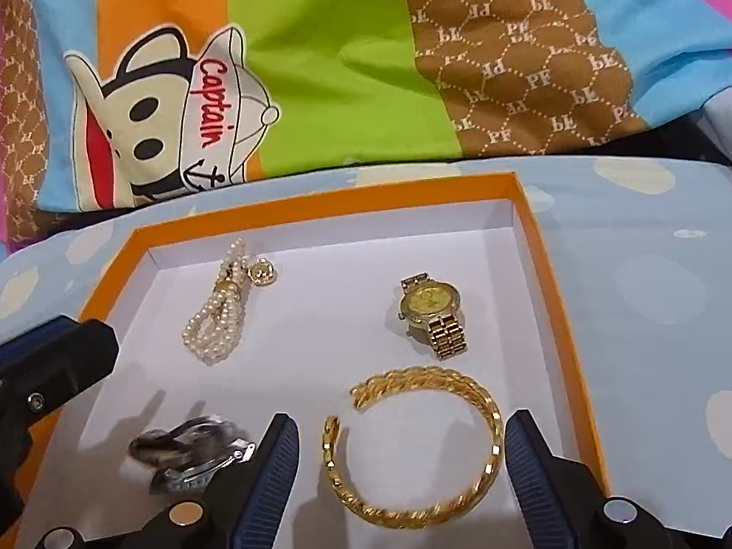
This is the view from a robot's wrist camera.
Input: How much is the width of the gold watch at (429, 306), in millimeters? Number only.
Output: 22
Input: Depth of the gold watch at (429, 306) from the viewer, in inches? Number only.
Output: 7
